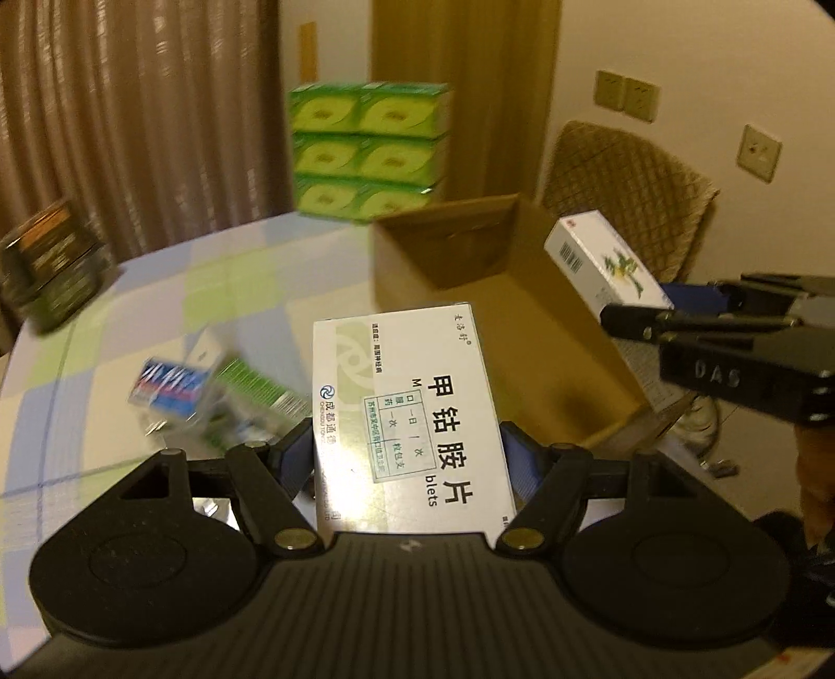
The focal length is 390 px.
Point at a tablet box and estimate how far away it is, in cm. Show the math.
Pixel: (413, 418)
Endpoints: (314, 430), (496, 423)
Size in pixels = √((496 - 314)² + (430 - 423)²) = 182 px
Physical size ≈ 6.7 cm
Distance = focal length · physical size / size in pixels = 390 · 6.7 / 182 = 14.4 cm
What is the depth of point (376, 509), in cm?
12.2
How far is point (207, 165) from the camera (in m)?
1.241
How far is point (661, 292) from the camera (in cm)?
19.5
